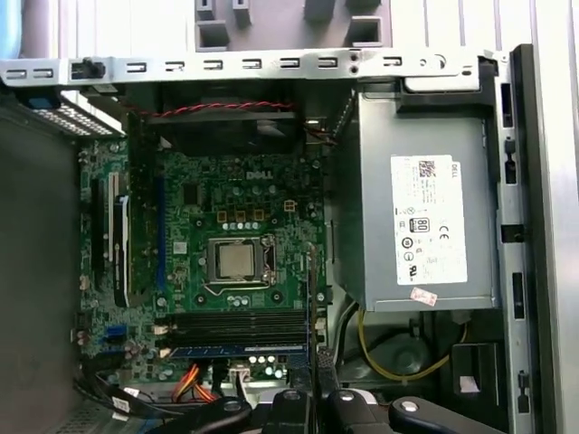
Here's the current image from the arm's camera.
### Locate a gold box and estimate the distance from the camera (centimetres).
This photo doesn't show any gold box.

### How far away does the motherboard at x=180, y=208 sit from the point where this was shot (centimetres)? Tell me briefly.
Somewhere near 35.7 cm.

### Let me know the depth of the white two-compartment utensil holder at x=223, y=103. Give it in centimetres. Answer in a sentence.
There isn't a white two-compartment utensil holder in this view.

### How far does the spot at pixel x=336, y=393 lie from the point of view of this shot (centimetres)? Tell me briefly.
Approximately 11.2 cm.

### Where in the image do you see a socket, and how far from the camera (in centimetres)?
x=236, y=259, 34.9 cm

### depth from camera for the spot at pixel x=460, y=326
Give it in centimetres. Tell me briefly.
28.8 cm.

